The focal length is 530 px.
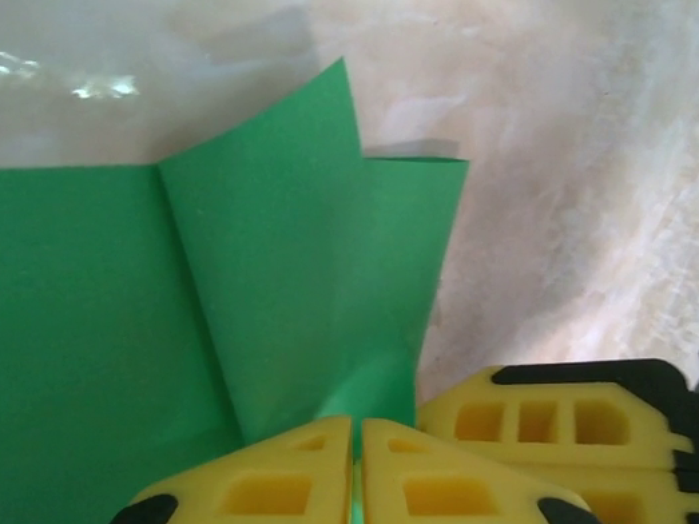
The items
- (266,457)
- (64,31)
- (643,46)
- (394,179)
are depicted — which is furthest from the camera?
(643,46)

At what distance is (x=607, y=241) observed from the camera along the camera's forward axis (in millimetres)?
186

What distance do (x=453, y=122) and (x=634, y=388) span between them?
6.2cm

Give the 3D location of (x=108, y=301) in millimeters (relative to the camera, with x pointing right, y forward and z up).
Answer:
(-30, 67, -5)

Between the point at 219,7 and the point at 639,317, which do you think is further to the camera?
the point at 639,317

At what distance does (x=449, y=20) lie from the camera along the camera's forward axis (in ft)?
0.304

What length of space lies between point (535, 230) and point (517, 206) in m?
0.015

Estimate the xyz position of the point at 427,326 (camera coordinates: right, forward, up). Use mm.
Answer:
(17, 118, -14)

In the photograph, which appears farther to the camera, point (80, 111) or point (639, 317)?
point (639, 317)

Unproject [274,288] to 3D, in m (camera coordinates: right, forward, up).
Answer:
(-0.012, 0.082, -0.004)

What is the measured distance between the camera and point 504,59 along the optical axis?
0.353 feet

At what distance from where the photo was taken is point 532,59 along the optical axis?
4.52 inches

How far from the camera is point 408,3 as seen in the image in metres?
0.084

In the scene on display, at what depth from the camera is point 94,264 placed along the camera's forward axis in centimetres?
6.4

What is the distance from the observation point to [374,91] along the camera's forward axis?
8.6cm

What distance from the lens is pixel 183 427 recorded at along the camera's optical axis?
8.1cm

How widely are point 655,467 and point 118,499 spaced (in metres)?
0.084

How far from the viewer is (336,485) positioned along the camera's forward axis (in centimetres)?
6.7

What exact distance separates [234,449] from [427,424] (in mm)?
40

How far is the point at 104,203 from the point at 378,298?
54mm

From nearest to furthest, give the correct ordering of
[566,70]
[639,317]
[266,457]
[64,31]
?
[64,31], [266,457], [566,70], [639,317]

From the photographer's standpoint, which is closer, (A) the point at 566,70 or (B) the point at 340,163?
(B) the point at 340,163

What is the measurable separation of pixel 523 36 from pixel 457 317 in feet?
0.217
